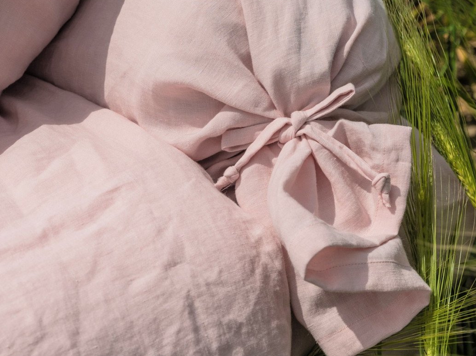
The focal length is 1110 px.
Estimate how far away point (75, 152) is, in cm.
78.7
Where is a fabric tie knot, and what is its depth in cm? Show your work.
Position in the image: (303, 131)
Opposite edges: (223, 137), (390, 176)
Size in the image = √((390 - 223)² + (176 - 137)²) = 171 px
True size ≈ 11.5 cm
Depth = focal length · true size / size in the image = 1110 · 11.5 / 171 = 74.6 cm
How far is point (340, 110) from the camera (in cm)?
76.3
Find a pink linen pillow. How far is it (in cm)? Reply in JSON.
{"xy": [261, 100], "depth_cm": 75.4}
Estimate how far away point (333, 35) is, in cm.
75.0
